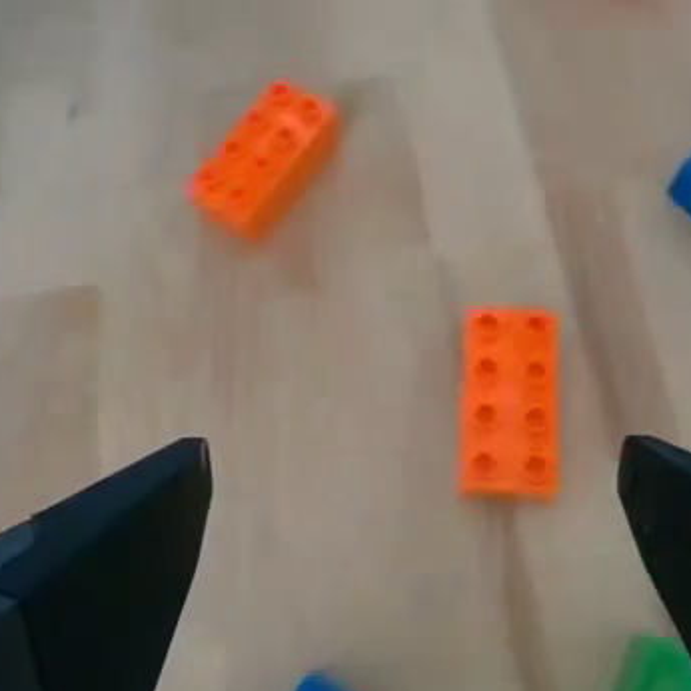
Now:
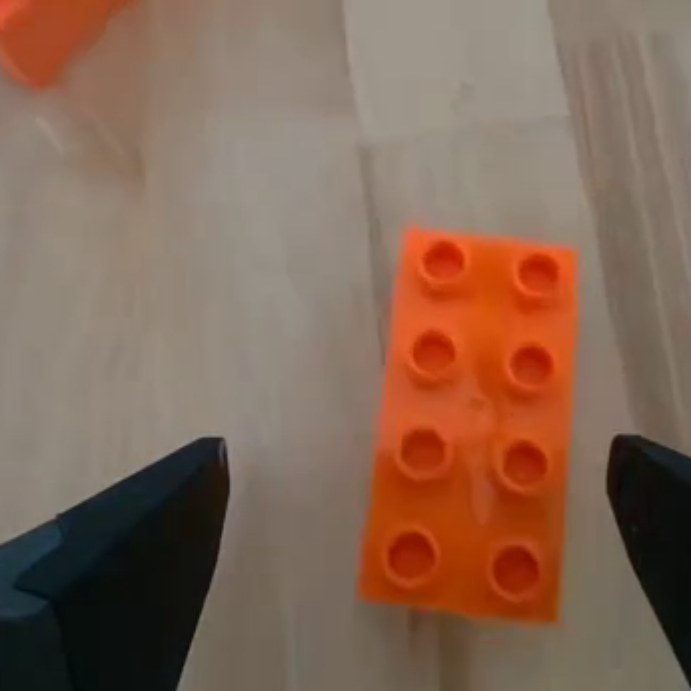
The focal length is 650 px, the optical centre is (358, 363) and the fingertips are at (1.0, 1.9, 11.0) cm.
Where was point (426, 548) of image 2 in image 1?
[490, 460]
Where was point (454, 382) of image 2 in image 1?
[497, 382]
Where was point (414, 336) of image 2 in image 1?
[476, 362]
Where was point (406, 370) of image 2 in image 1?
[474, 378]
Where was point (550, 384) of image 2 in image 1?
[545, 380]
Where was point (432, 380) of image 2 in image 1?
[486, 382]
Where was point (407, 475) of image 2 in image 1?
[478, 426]
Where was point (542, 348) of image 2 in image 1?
[540, 363]
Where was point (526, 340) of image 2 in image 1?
[532, 359]
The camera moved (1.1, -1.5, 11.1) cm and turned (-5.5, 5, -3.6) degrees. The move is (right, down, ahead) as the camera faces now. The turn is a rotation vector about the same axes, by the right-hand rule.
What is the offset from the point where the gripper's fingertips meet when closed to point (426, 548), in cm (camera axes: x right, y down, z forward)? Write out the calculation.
Same point in image 1: (490, 460)
Lens distortion: small
Without the rotation = (490, 460) rotated by (5.5, -5, 3.6) degrees = (427, 402)
Shift in y = 402 - 548 = -146 px
Pixels from centre = 402 - 363 = 39 px
Depth = (focal length * move down - pixels from centre * move ahead) / shift = (650 * (-1.5) - 39 * 11.1) / (-146) = (-975 - 432.9) / (-146) = -1407.9 / (-146) = 9.6 cm
Right of the camera = (x - centre x) * depth / focal length = (426 - 358) * 9.6 / 650 = 1.0 cm
Down from the camera = (y - centre y) * depth / focal length = (548 - 363) * 9.6 / 650 = 2.7 cm
Offset = (right, down, depth) - fingertips = (1.0, 2.7, 9.6) - (1.0, 1.9, 11.0) = (0.0, 0.8, -1.4) cm
If I closed now, would that point be between the fingertips? yes
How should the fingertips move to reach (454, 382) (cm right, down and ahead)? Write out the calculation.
Same point in image 1: (497, 382)
Lens distortion: small
Without the rotation = (497, 382) rotated by (5.5, -5, 3.6) degrees = (439, 327)
Shift in y = 327 - 382 = -55 px
Pixels from centre = 327 - 363 = -36 px
Depth = (focal length * move down - pixels from centre * move ahead) / shift = (650 * (-1.5) - (-36) * 11.1) / (-55) = (-975 - (-399.6)) / (-55) = -575.4 / (-55) = 10.5 cm
Right of the camera = (x - centre x) * depth / focal length = (454 - 358) * 10.5 / 650 = 1.6 cm
Down from the camera = (y - centre y) * depth / focal length = (382 - 363) * 10.5 / 650 = 0.3 cm
Offset = (right, down, depth) - fingertips = (1.6, 0.3, 10.5) - (1.0, 1.9, 11.0) = (0.6, -1.6, -0.5) cm
If I closed now, would that point be between the fingertips? maybe
